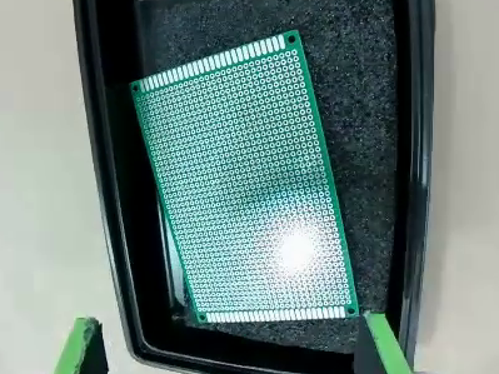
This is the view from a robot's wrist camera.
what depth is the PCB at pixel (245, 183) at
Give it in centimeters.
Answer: Somewhere near 18.9 centimeters.
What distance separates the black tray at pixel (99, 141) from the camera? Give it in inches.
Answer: Close to 7.4 inches.
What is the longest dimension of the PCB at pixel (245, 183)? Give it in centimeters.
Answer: It measures roughly 12.1 centimeters.
